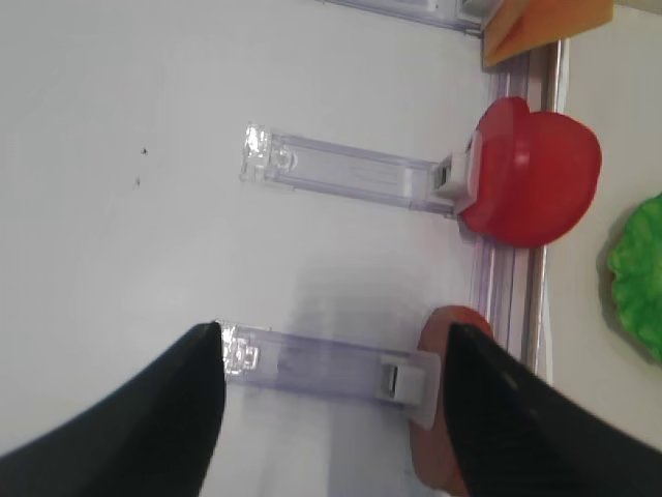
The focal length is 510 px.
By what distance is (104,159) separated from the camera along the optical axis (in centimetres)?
31.8

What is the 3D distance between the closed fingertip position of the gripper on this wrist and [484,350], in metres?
0.036

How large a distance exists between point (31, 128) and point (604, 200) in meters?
0.381

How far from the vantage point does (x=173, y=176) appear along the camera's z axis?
322 millimetres

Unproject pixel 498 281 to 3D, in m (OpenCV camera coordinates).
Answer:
(0.110, 0.037, 0.337)

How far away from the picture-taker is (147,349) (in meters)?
0.302

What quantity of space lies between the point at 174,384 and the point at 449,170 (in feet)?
0.825

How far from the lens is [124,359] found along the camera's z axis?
0.299 metres

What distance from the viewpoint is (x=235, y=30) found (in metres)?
0.346

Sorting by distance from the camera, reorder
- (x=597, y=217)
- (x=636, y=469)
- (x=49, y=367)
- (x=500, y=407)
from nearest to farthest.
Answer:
1. (x=636, y=469)
2. (x=500, y=407)
3. (x=49, y=367)
4. (x=597, y=217)

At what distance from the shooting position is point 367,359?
0.316 metres

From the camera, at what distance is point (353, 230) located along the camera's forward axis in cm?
33.2

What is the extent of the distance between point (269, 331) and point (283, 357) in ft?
0.059

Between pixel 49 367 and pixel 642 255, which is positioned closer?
pixel 49 367

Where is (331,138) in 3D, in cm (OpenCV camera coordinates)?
(0.0, -5.9, 34.1)

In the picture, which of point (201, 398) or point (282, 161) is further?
point (282, 161)

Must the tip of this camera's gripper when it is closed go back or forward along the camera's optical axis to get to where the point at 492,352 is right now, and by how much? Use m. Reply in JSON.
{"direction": "back", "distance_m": 0.021}

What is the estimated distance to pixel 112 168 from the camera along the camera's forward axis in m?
0.318

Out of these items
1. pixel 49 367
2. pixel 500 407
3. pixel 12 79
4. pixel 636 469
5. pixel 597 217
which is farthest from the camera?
pixel 597 217

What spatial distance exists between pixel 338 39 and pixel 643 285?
0.260 metres

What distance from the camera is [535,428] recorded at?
7.5 cm

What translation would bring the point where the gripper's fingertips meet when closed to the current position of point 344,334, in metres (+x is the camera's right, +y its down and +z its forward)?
(0.007, 0.041, 0.198)

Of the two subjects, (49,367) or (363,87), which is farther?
(363,87)

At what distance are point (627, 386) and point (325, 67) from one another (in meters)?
0.293

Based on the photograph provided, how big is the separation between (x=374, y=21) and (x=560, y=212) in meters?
0.185

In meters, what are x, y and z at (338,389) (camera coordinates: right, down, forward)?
(0.004, 0.100, 0.311)

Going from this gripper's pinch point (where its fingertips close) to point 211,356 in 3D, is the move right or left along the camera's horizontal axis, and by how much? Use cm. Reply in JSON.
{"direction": "left", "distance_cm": 2.6}
